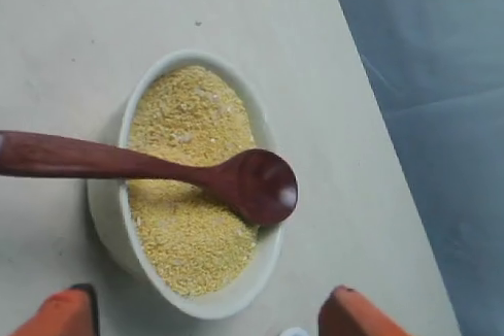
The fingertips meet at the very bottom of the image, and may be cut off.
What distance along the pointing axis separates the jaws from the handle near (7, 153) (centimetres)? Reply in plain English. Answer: Counting only the direction the gripper points, the handle near (7, 153) is ahead of the jaw tips by 5.0 centimetres.
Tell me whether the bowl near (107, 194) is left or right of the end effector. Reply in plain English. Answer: With the gripper as reference, the bowl near (107, 194) sits to the left.
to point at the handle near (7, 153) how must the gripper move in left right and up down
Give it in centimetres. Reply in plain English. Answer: The end effector points straight at the handle near (7, 153) after shifting 6.4 centimetres to the left and 2.6 centimetres up.
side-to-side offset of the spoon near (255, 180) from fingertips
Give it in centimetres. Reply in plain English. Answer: The horizontal offset in the image from the tool tip to the spoon near (255, 180) is 2.1 centimetres to the right.
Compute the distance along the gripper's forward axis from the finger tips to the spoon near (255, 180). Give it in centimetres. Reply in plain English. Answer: Counting only the direction the gripper points, the spoon near (255, 180) is ahead of the jaw tips by 14.4 centimetres.
